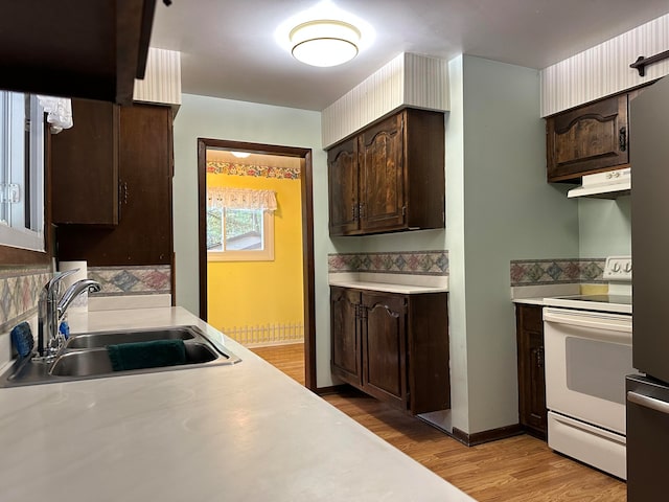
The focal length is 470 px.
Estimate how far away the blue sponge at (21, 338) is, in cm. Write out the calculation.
Edges: (18, 323), (25, 358)
Actual size: about 9.1 cm
Size in the image = sqrt((25 - 18)^2 + (358 - 323)^2) = 36 px
Distance = focal length * actual size / size in the image = 470 * 9.1 / 36 = 118.8 cm
